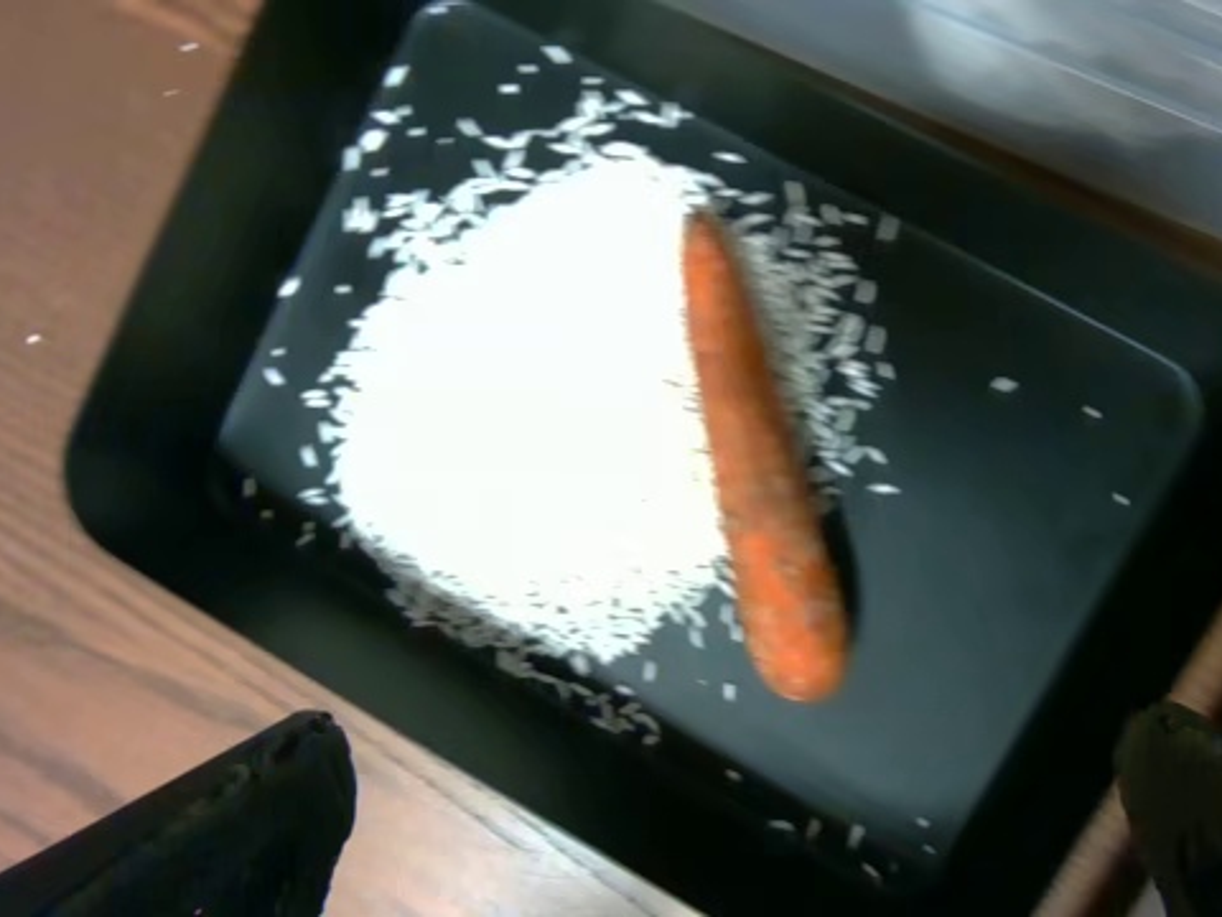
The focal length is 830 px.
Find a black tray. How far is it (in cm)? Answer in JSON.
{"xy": [1037, 587], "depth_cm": 22.4}
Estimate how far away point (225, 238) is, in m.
0.224
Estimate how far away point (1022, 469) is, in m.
0.223
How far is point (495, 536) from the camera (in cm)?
24.1
